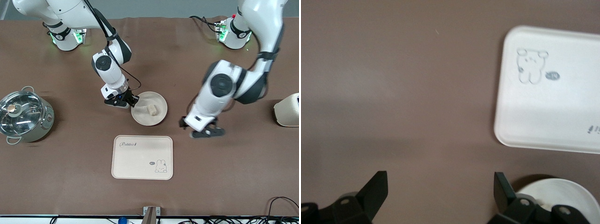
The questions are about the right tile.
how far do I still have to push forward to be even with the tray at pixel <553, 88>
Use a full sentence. Only counting the approach direction, the tray at pixel <553, 88> is forward of the fingertip plane by 188 mm.
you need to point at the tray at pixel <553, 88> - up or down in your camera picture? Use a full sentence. To face the tray at pixel <553, 88> head-on, the arm should shift in its camera frame up.
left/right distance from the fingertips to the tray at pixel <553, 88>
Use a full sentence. The lateral move that lines the hand up with the tray at pixel <553, 88> is 204 mm to the right.
